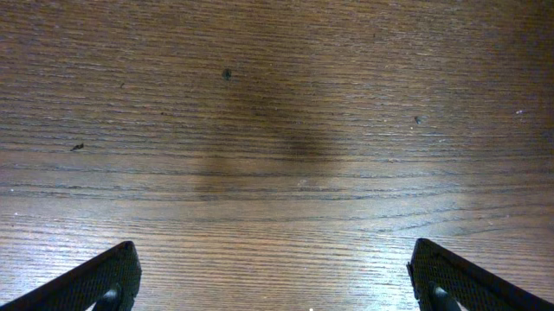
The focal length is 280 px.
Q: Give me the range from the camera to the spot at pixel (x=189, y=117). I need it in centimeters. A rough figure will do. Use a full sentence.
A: The distance between the lens and the spot at pixel (x=189, y=117) is 11 centimeters.
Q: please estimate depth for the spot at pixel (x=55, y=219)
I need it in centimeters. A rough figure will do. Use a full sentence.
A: The spot at pixel (x=55, y=219) is at a depth of 12 centimeters.
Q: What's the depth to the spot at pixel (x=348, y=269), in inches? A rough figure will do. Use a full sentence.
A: From where the picture was taken, the spot at pixel (x=348, y=269) is about 5 inches away.
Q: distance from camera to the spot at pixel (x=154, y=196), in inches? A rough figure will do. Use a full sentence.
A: The depth of the spot at pixel (x=154, y=196) is 5 inches.
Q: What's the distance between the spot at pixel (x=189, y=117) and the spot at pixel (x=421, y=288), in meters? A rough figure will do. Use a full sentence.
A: In the real scene, the spot at pixel (x=189, y=117) and the spot at pixel (x=421, y=288) are separated by 0.10 meters, point to point.
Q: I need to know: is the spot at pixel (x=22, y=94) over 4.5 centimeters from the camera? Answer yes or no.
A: Yes
